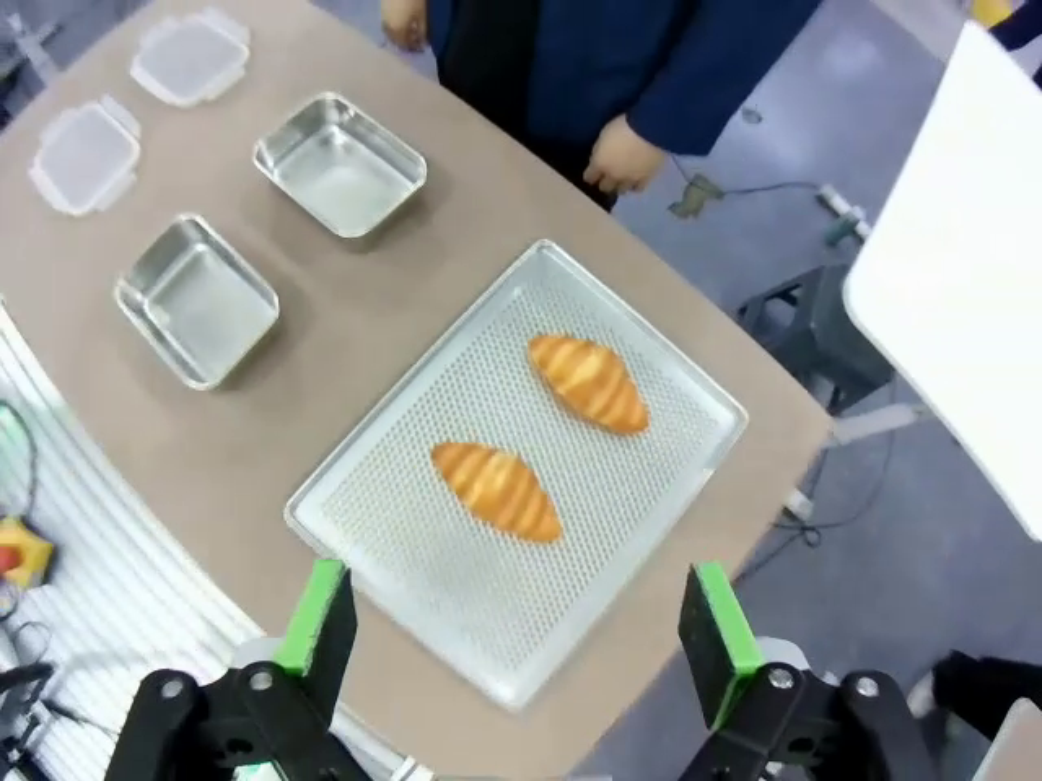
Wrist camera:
Question: Would a sticker reading 'bigger of the pair' be misplaced if it went on the metal tray seen at (201, 305) rather than the perforated tray seen at (497, 602)?
Answer: yes

Question: To hold on to the lid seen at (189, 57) with a single half-width crop, which side should I cut away, right or left?
Answer: right

Question: Comparing the golden croissant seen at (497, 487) with the perforated tray seen at (497, 602), is it an error to call the golden croissant the larger one?
Answer: yes

Question: If I put my fingers on the left side of the lid, from the camera's view, are they between the lid and the golden croissant?
Answer: no

